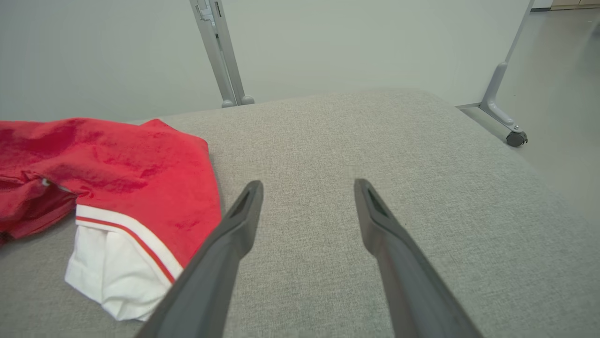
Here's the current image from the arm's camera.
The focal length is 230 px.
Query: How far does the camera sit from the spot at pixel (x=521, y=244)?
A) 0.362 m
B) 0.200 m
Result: B) 0.200 m
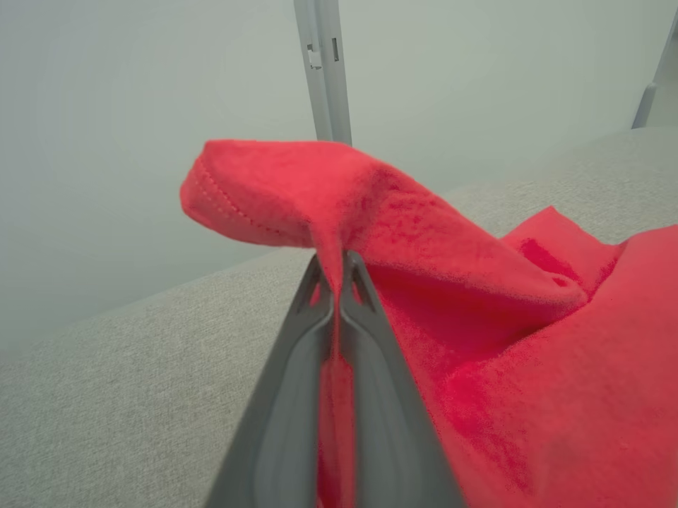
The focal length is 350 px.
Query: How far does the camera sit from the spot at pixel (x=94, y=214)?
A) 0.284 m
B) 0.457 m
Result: B) 0.457 m
